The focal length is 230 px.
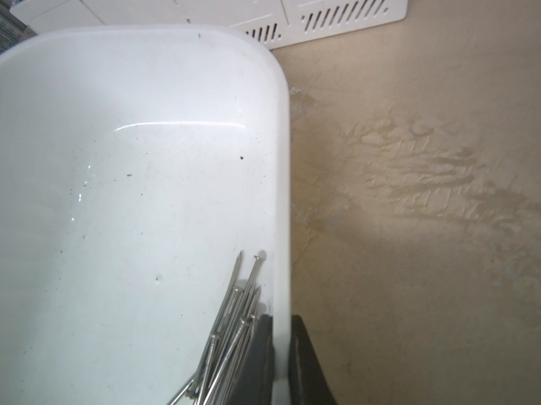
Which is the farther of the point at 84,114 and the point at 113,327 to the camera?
the point at 84,114

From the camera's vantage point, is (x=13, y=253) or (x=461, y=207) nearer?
(x=461, y=207)

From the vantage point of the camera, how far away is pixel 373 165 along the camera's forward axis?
13.7 cm

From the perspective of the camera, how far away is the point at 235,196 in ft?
0.512

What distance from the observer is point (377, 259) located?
12.2 cm

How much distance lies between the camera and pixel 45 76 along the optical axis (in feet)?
0.471

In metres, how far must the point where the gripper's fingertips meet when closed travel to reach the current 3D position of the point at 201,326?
0.063

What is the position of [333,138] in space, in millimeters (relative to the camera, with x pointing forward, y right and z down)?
(152, 43, -40)

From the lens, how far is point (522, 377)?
0.292ft

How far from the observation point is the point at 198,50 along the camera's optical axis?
138 mm

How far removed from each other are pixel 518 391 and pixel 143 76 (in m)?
0.249

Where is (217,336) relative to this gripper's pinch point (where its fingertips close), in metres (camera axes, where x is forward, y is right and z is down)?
(0.035, -0.035, 0.021)

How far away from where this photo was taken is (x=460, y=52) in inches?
5.37

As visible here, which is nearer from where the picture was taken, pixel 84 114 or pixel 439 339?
pixel 439 339

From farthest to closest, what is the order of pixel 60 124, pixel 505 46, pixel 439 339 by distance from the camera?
pixel 60 124 > pixel 505 46 > pixel 439 339

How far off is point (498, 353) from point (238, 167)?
162mm

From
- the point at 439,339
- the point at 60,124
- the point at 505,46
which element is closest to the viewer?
the point at 439,339

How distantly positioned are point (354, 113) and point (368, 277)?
9.9cm

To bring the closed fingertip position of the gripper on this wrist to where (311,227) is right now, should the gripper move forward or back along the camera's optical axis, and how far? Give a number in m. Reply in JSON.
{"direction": "forward", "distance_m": 0.045}

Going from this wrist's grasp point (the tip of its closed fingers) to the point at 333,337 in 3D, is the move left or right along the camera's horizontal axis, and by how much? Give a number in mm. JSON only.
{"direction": "right", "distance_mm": 28}

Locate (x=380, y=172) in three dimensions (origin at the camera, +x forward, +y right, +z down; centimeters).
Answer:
(13.4, 6.7, -1.7)

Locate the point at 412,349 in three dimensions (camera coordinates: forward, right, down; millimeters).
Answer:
(105, 67, 65)

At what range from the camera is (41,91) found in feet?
0.478

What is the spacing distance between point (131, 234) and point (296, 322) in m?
0.130

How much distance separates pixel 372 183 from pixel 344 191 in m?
0.017

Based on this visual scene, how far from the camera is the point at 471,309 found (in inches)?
3.98
